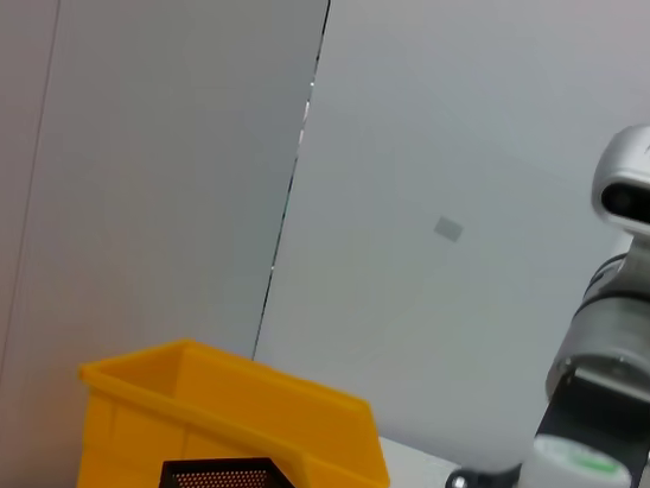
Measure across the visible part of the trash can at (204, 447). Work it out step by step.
True size ≈ 24.0 cm
Endpoints: (83, 429), (388, 476)
Apparent size = sqrt((388 - 83)^2 + (476 - 429)^2) = 309 px
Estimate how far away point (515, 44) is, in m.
0.796
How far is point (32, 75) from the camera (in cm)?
47.4
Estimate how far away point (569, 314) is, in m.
0.821
